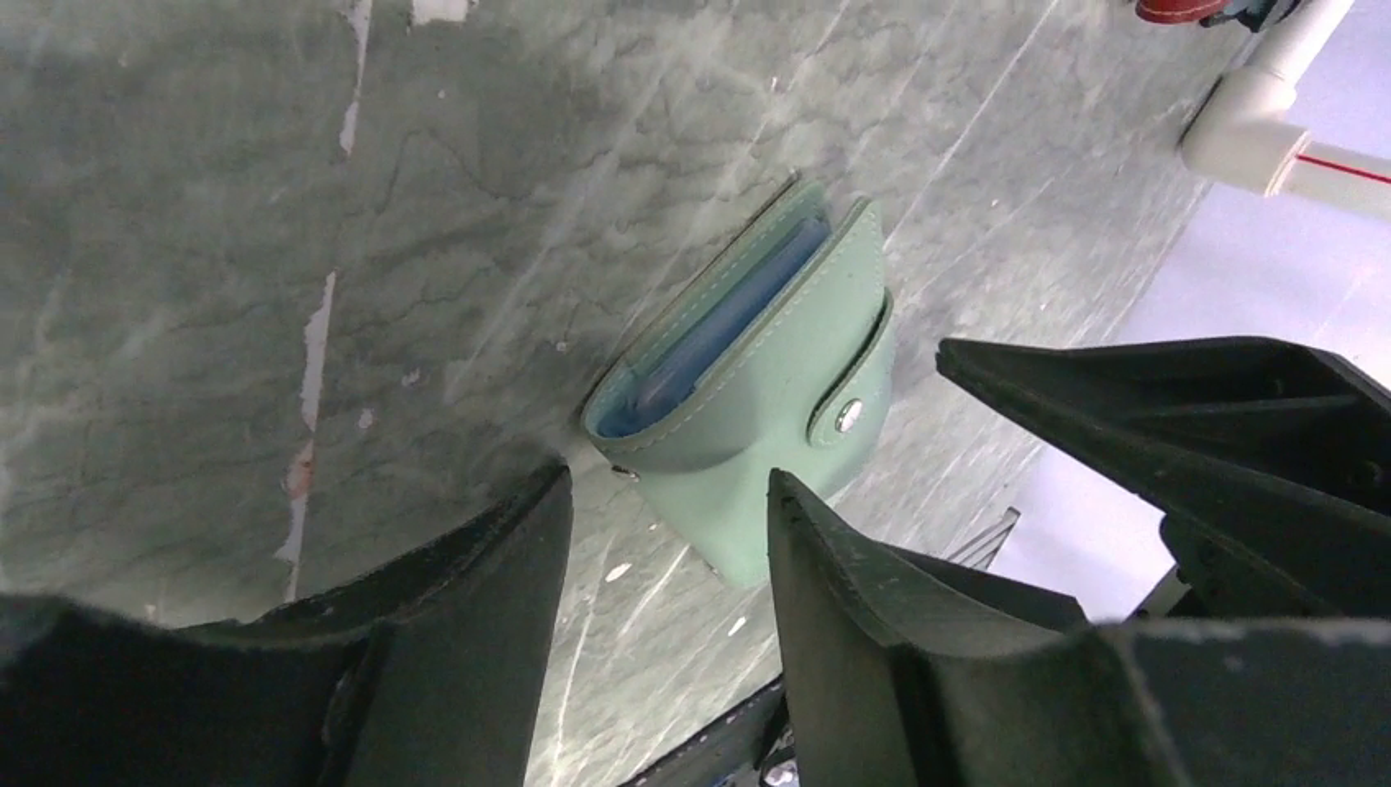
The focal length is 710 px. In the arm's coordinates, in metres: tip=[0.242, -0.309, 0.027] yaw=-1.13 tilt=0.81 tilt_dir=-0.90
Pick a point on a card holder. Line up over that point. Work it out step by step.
Card holder: at (740, 392)
Where the gripper would land: (657, 474)
Offset right in the image ≈ 0.020 m
Offset up in the image ≈ 0.013 m
Image right, in the arm's axes = (cos(yaw), sin(yaw)) = (cos(-1.13), sin(-1.13)) = (0.427, -0.904)
Image up, in the arm's axes = (-sin(yaw), cos(yaw)) = (0.904, 0.427)
Move = offset right × image right + offset up × image up = 0.020 × (0.427, -0.904) + 0.013 × (0.904, 0.427) = (0.020, -0.013) m
New position = tip + move = (0.242, -0.309) + (0.020, -0.013) = (0.262, -0.322) m
Length of the move = √(0.020² + (-0.013)²) = 0.024 m
Lined up before moving (within 0.02 m)? 0.024 ≥ 0.02, so no
